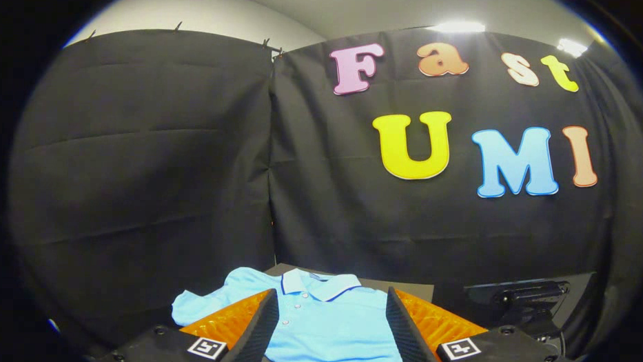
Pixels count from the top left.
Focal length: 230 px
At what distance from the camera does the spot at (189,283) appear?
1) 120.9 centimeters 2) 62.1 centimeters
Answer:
2)
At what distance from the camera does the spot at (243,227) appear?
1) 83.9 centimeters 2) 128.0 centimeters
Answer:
1)
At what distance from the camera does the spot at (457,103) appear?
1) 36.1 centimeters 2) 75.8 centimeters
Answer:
2)
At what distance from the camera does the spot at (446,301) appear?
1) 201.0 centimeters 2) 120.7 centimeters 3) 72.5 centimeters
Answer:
3)
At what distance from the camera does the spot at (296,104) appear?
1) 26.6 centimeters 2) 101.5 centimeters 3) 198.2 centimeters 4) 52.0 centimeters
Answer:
2)
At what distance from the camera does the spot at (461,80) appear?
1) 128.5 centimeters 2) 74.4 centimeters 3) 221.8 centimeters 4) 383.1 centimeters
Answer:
2)
